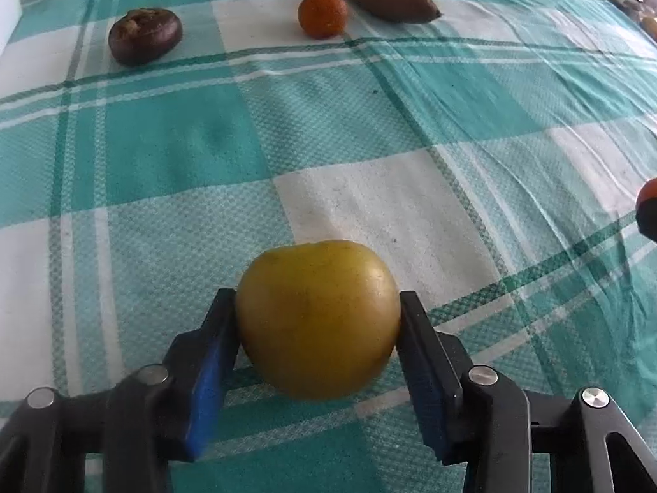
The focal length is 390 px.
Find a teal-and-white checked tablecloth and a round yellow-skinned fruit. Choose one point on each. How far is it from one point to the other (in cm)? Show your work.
Teal-and-white checked tablecloth: pixel (447, 108), depth ≈ 21.7 cm
Round yellow-skinned fruit: pixel (317, 319), depth ≈ 9.3 cm
Offset across the image ≈ 11.2 cm
Depth offset = 21.7 - 9.3 = 12.4 cm
Distance = √(offset across the image² + depth offset²) = √(11.2² + 12.4²) = 16.7 cm
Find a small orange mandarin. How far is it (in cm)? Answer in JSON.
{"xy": [322, 14], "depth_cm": 22.7}
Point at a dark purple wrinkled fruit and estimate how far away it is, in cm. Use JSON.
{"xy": [145, 35], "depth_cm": 19.3}
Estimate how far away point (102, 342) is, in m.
0.119
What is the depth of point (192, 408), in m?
0.069
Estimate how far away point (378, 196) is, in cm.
17.1
